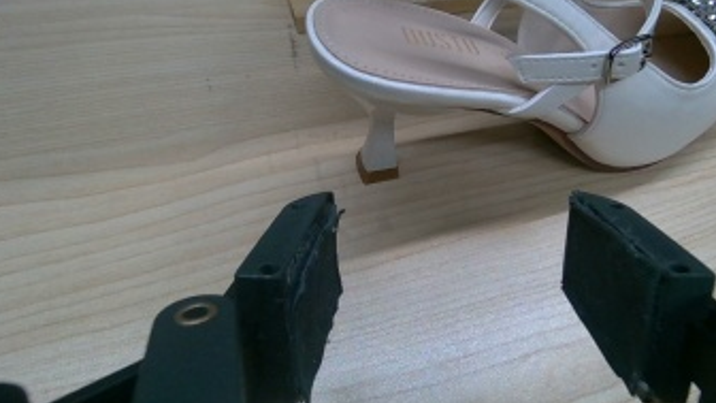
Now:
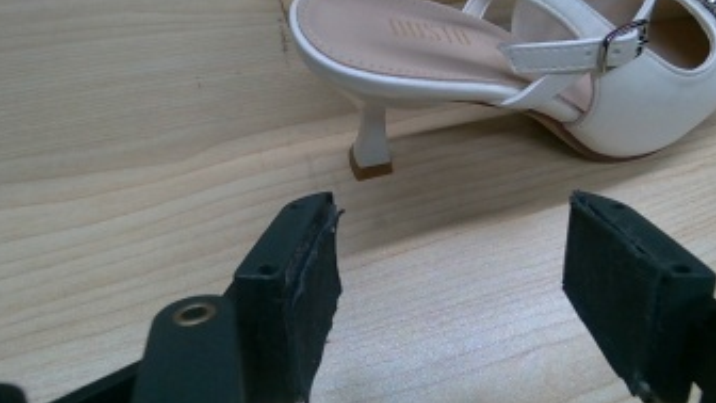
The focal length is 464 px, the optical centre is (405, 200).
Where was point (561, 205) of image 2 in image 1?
[563, 212]
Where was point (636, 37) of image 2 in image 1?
[639, 51]
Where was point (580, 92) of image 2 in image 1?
[584, 103]
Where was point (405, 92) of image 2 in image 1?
[417, 99]
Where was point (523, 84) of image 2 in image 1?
[529, 93]
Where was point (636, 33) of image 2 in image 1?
[639, 47]
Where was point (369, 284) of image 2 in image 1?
[375, 286]
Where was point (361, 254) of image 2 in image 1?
[367, 256]
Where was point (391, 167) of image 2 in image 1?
[397, 172]
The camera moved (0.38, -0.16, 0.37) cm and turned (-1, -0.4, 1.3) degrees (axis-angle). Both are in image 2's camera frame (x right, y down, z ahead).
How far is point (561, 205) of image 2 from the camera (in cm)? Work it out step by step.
Same point in image 1: (563, 212)
Lens distortion: small
Corrected for the turn = (563, 212) rotated by (1, 0.4, -1.3) degrees = (567, 200)
Disparity in x = 567 - 561 = 6 px, too small to triangulate
Depth ~ 18.7 cm
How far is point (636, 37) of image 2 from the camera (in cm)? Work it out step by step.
Same point in image 1: (639, 51)
Lens distortion: small
Corrected for the turn = (639, 51) rotated by (1, 0.4, -1.3) degrees = (641, 36)
Disparity in x = 641 - 636 = 5 px, too small to triangulate
Depth ~ 13.7 cm
